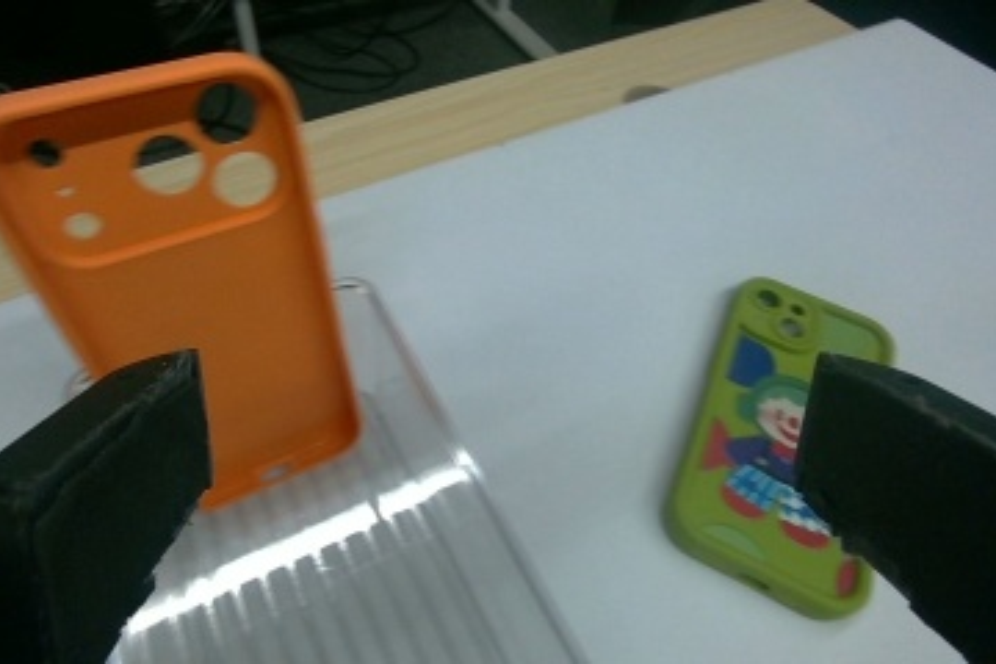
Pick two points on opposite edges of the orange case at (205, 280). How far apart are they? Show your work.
Actual span ≈ 7.5 cm
Edges: (52, 312), (326, 256)
Span in the image = √((326 - 52)² + (312 - 256)²) = 280 px
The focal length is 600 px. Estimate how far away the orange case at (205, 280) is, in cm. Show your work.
Distance = focal length · actual span / span in the image = 600 · 7.5 / 280 = 16.1 cm
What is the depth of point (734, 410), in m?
0.260
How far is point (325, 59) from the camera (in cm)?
159.8
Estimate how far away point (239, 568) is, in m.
0.222
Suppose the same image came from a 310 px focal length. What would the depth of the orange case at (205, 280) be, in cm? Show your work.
Distance = focal length · actual span / span in the image = 310 · 7.5 / 280 = 8.3 cm
